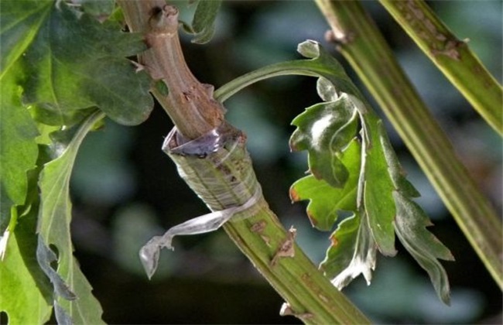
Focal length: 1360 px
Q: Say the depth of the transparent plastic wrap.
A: 27.5 centimeters, roughly.
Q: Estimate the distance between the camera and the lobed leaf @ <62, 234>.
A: The depth is 29.4 centimeters.
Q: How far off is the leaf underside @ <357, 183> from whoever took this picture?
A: Roughly 32.0 centimeters.
